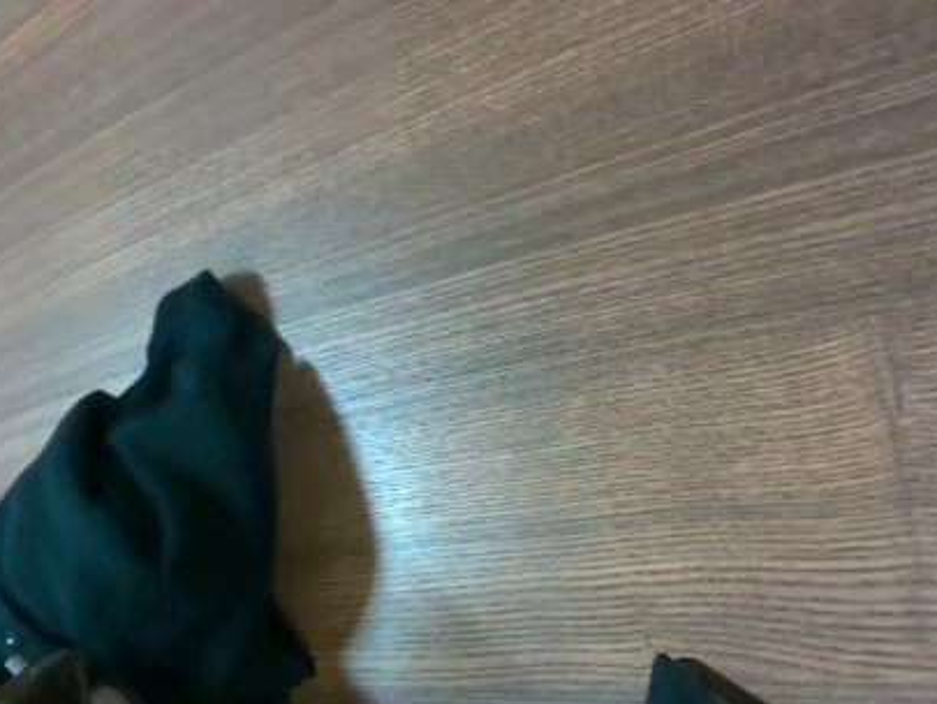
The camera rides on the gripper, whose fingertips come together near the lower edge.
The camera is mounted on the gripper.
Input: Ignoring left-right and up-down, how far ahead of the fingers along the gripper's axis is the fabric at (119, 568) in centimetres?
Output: approximately 14.1 centimetres
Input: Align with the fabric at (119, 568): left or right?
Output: left
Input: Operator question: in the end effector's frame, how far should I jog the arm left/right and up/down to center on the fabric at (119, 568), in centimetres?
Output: 9.3 centimetres to the left and 8.5 centimetres down
